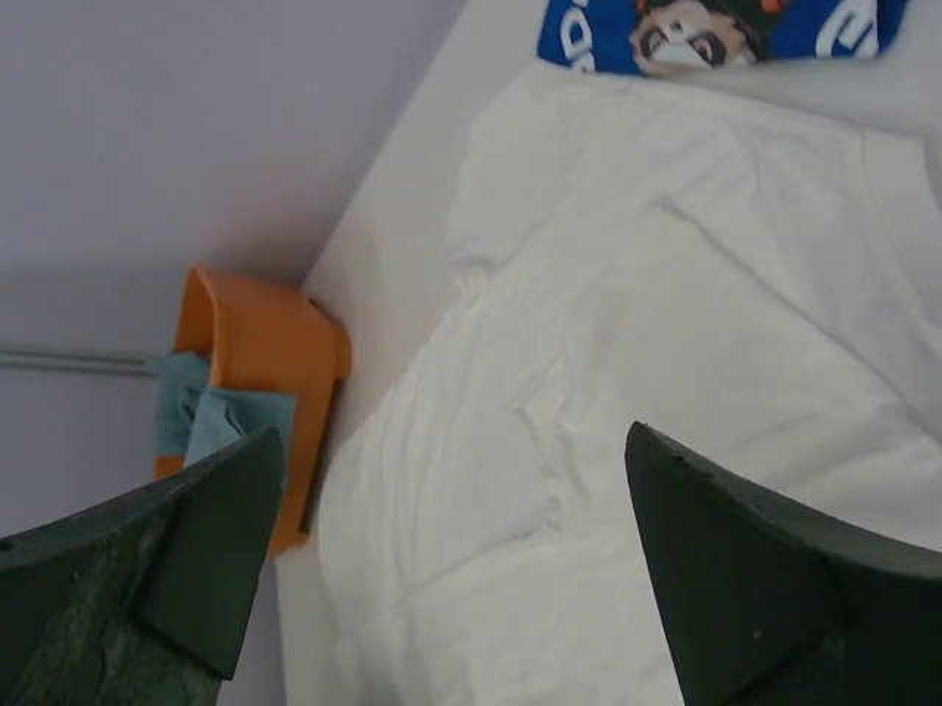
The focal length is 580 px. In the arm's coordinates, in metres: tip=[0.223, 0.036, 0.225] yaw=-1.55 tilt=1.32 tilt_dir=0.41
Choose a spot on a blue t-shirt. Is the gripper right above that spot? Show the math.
Blue t-shirt: at (649, 37)
Spot straight below the gripper: (835, 463)
Gap right in the picture ≈ -0.051 m
Gap up in the picture ≈ 0.254 m
Picture right, in the arm's axes = (cos(yaw), sin(yaw)) = (cos(-1.55), sin(-1.55)) = (0.021, -1.000)
Picture up, in the arm's axes = (-sin(yaw), cos(yaw)) = (1.000, 0.021)
Move = gap right × picture right + gap up × picture up = -0.051 × (0.021, -1.000) + 0.254 × (1.000, 0.021) = (0.253, 0.056) m
Target = tip + move = (0.223, 0.036) + (0.253, 0.056) = (0.476, 0.092) m
Length of the move = √(0.253² + 0.056²) = 0.259 m
Lined up (within 0.02 m)? 0.259 ≥ 0.02, so no
